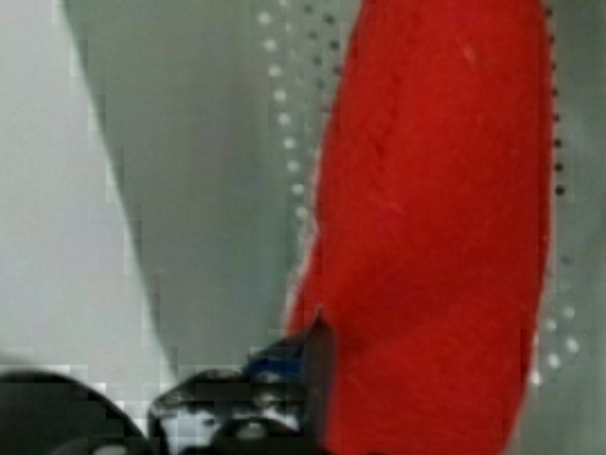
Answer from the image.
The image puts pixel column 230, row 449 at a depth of 97 millimetres.
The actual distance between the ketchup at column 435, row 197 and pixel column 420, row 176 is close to 7 millimetres.
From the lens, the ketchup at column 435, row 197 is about 186 millimetres away.
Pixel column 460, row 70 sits 180 millimetres from the camera.
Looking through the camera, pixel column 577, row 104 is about 212 millimetres away.
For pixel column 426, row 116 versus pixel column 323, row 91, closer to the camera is pixel column 426, row 116.
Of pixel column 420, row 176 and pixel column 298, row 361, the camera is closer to pixel column 298, row 361.
